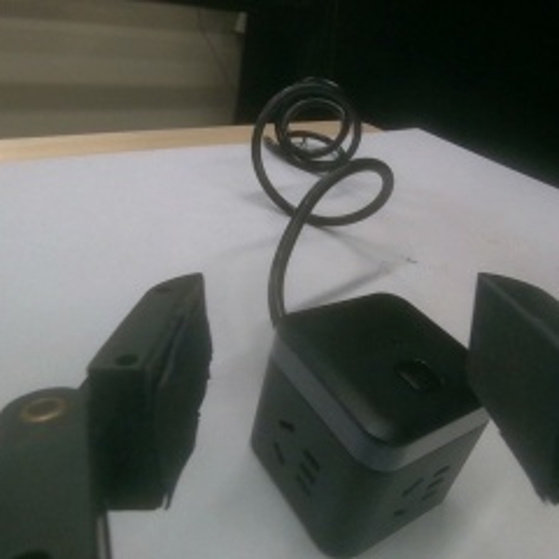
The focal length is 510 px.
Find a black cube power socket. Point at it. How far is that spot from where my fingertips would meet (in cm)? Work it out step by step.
Where the fingertips would meet: pixel (334, 313), depth: about 11.4 cm
Black cube power socket: pixel (371, 415), depth: about 13.6 cm
Forward = object depth - fingertip depth = 13.6 - 11.4 = 2.2 cm
Right of the fingertips: about 1.2 cm
Down from the fingertips: about 2.9 cm
Distance = sqrt(forward^2 + right^2 + down^2) = sqrt(2.2^2 + 1.2^2 + 2.9^2) = 3.8 cm
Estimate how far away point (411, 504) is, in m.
0.163
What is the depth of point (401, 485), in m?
0.147
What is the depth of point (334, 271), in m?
0.316
